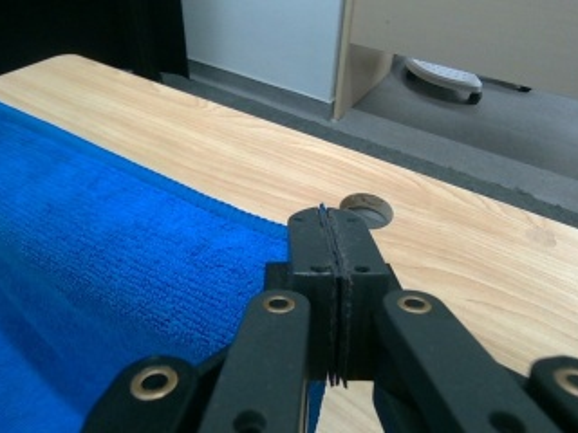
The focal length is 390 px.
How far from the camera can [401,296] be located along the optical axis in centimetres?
7.2

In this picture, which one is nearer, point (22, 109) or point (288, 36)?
point (22, 109)

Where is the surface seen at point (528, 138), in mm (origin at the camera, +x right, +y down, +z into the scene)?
(965, -317, 1574)

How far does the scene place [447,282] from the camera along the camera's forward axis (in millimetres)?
307

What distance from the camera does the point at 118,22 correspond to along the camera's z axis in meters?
1.54

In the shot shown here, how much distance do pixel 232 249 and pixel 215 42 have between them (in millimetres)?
1806

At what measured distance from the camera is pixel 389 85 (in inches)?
74.64

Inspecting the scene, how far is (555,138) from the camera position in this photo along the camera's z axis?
1580mm

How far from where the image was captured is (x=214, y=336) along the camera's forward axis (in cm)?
10.4

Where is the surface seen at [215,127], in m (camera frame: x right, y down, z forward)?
(-0.087, -0.106, 0.465)

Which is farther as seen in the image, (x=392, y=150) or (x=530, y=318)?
(x=392, y=150)

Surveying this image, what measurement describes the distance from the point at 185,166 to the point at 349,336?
356 mm

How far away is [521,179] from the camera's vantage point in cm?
136.9

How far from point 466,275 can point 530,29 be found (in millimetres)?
1141

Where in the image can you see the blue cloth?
(76,235)

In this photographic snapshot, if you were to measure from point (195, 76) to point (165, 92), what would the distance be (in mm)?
1475

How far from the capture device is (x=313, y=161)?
42.0 cm

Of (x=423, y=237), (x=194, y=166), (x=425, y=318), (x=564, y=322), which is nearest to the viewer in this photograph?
(x=425, y=318)
